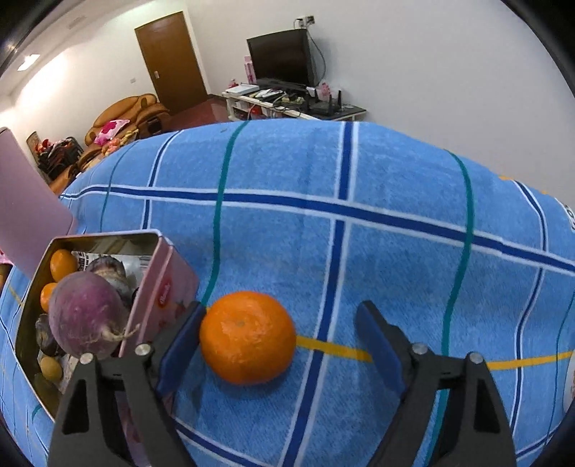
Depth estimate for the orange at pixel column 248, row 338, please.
8.7cm.
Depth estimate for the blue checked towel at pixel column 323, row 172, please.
12.0cm.
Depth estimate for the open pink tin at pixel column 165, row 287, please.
11.1cm.
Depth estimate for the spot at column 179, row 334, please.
8.0cm.
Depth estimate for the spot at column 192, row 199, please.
15.0cm.
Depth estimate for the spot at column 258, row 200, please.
13.3cm.
